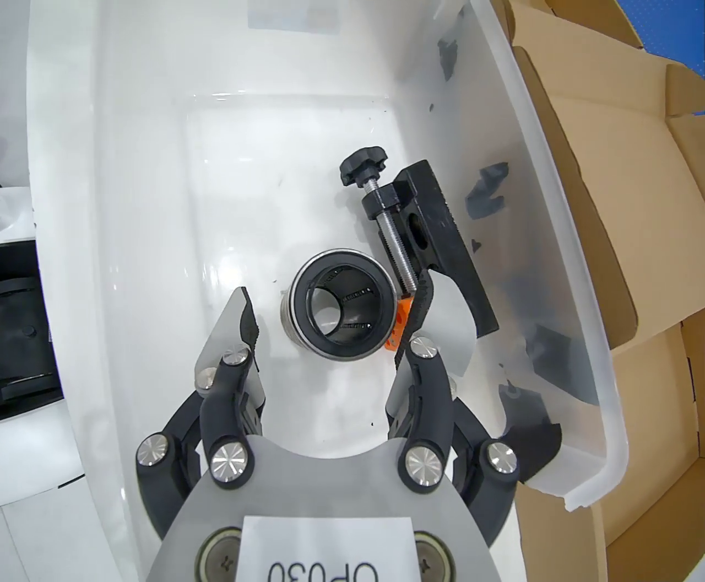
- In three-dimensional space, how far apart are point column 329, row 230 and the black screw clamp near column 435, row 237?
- approx 3.2 in
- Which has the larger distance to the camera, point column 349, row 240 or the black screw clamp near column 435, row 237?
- Point column 349, row 240 is more distant.
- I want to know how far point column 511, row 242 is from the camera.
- Approximately 5.9 in.
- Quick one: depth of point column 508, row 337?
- It's 6.3 in away.
